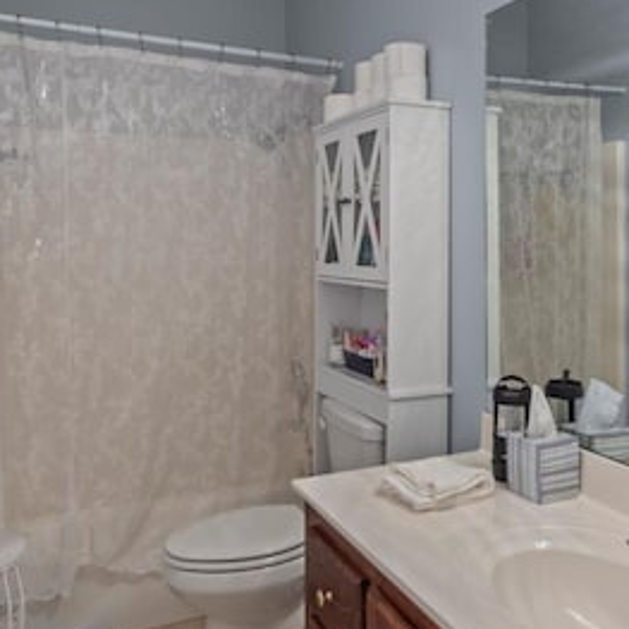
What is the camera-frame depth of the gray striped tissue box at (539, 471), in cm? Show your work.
Edge pixels: (505, 467), (581, 467)
Real size across the line of sight ≈ 15.6 cm
Size in the image = 581 - 505 = 76 px
Focal length ≈ 690 px
Depth = focal length * real size / size in the image = 690 * 15.6 / 76 = 141.6 cm
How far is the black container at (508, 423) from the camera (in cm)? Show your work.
Edge pixels: (506, 375), (505, 481)
Real size across the line of sight ≈ 24.0 cm
Size in the image = sqrt((506 - 505)^2 + (481 - 375)^2) = 106 px
Depth = focal length * real size / size in the image = 690 * 24.0 / 106 = 156.2 cm
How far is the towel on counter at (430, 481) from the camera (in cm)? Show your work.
Edge pixels: (382, 492), (491, 475)
Real size across the line of sight ≈ 22.8 cm
Size in the image = sqrt((491 - 382)^2 + (492 - 475)^2) = 110 px
Depth = focal length * real size / size in the image = 690 * 22.8 / 110 = 143.0 cm
